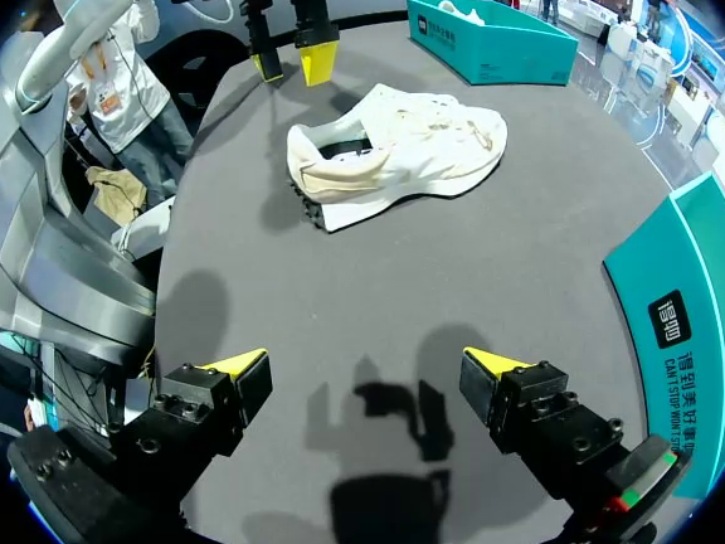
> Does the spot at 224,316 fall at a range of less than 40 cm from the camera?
Yes
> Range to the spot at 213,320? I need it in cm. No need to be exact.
About 29 cm from the camera.
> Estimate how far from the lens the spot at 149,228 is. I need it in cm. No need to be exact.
Approximately 72 cm.
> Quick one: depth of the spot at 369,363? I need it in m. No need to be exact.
Looks like 0.25 m.
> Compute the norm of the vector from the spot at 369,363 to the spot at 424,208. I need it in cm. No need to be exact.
Best guess: 19 cm.
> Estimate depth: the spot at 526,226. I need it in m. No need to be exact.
I'd estimate 0.27 m.
